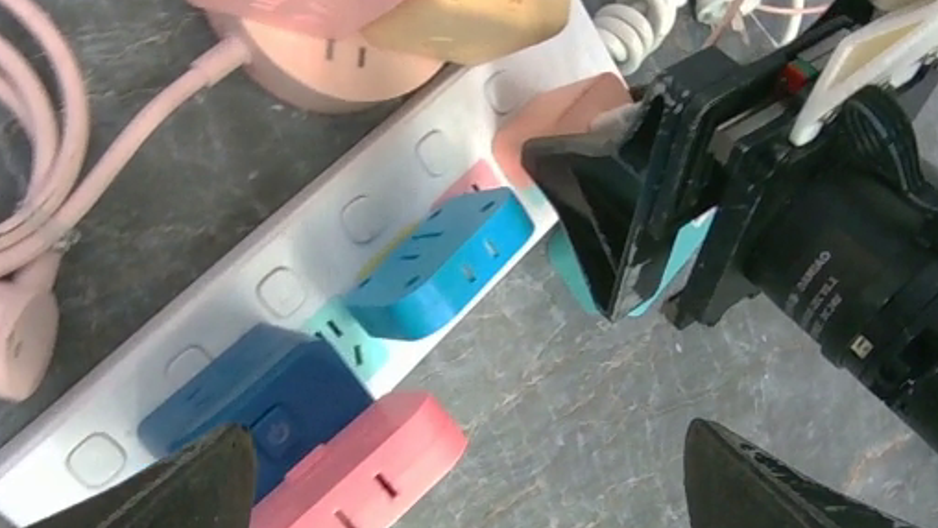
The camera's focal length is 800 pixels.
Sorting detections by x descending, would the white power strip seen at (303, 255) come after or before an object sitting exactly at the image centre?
after
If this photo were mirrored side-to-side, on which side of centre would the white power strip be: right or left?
right
